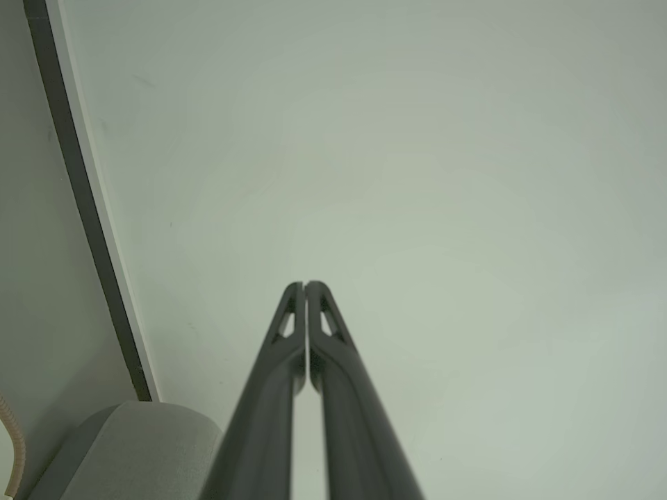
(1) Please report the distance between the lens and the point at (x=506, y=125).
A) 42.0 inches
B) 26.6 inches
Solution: B) 26.6 inches
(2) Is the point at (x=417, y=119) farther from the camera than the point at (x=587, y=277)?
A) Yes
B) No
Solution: B) No
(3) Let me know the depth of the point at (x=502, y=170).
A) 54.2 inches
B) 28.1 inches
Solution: B) 28.1 inches
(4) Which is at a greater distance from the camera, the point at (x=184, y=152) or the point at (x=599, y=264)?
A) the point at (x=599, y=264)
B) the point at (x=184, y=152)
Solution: A) the point at (x=599, y=264)
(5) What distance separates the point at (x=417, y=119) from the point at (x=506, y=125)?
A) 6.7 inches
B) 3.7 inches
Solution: A) 6.7 inches
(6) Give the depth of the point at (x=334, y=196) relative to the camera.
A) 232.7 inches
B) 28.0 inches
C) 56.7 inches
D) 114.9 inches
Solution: B) 28.0 inches
